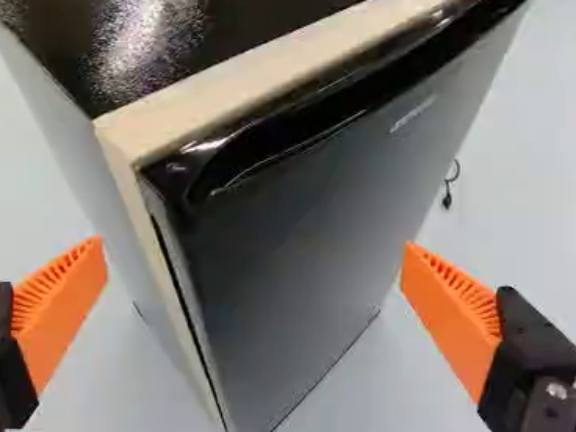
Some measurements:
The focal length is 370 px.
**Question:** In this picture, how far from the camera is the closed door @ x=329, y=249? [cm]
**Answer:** 40.1 cm

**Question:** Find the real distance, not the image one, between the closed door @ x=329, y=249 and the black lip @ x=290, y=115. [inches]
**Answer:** 7.8 in

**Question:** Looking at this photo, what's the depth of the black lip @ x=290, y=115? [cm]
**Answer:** 23.5 cm

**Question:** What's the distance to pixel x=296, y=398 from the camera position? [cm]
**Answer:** 77.7 cm

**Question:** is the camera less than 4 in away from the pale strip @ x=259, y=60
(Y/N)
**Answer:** N

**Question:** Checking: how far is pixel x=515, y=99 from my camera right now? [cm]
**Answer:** 167.1 cm

